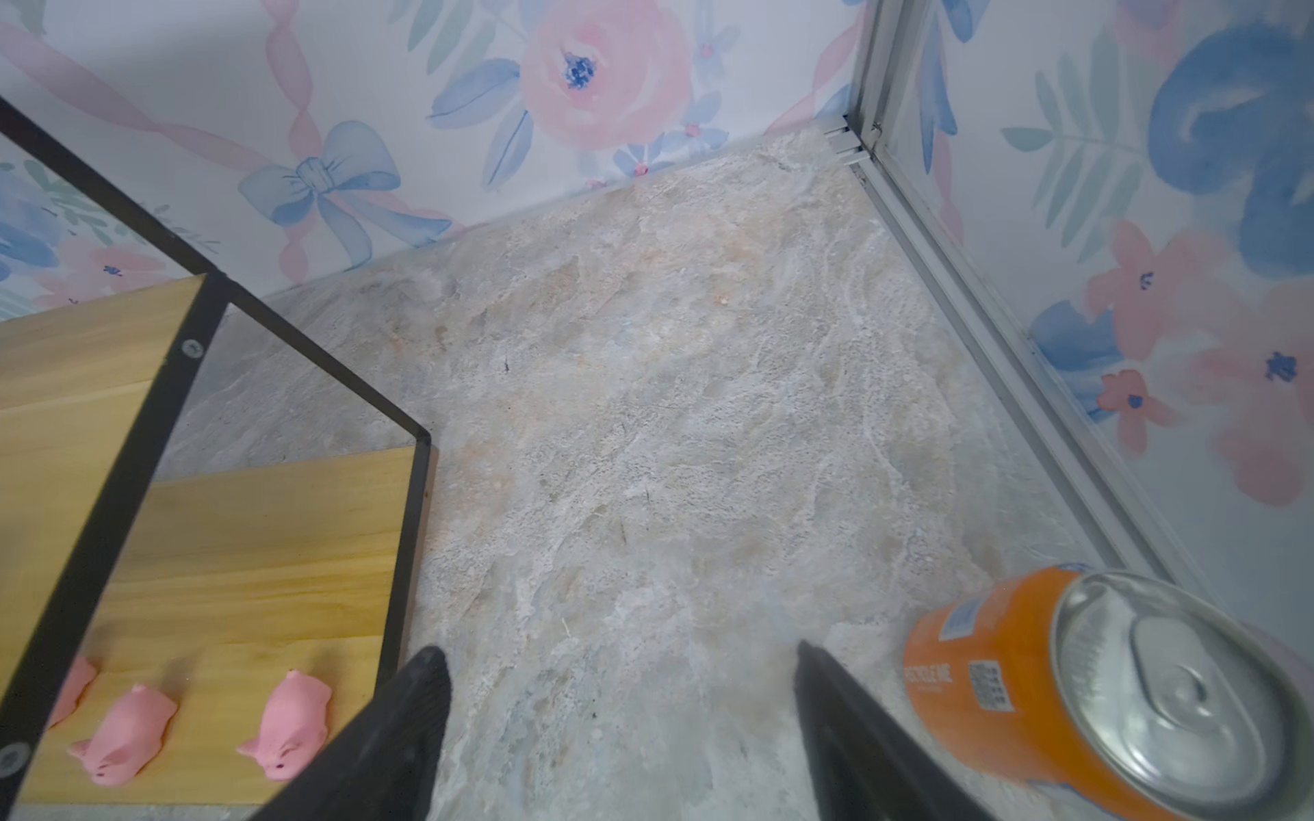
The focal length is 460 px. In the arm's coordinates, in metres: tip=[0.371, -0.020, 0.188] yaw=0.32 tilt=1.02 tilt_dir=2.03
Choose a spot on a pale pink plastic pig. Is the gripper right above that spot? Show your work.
Pale pink plastic pig: at (294, 722)
Spot straight below the gripper: (689, 689)
Offset right in the image ≈ -0.210 m
Offset up in the image ≈ -0.014 m
Image right, in the arm's axes = (cos(yaw), sin(yaw)) = (cos(0.32), sin(0.32)) = (0.949, 0.315)
Image up, in the arm's axes = (-sin(yaw), cos(yaw)) = (-0.315, 0.949)
Move = offset right × image right + offset up × image up = -0.210 × (0.949, 0.315) + (-0.014) × (-0.315, 0.949) = (-0.195, -0.079) m
Target = tip + move = (0.371, -0.020) + (-0.195, -0.079) = (0.176, -0.099) m
Distance to move = √((-0.195)² + (-0.079)²) = 0.210 m
Lined up (within 0.02 m)? 0.210 ≥ 0.02, so no
